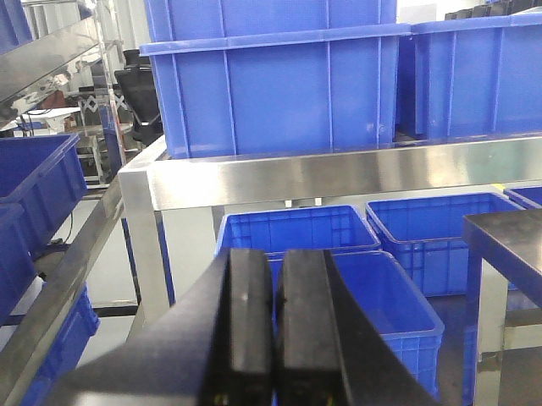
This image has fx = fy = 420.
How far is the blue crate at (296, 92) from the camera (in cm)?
56.2
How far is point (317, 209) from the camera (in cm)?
129.4
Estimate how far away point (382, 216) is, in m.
1.333
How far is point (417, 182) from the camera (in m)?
0.551
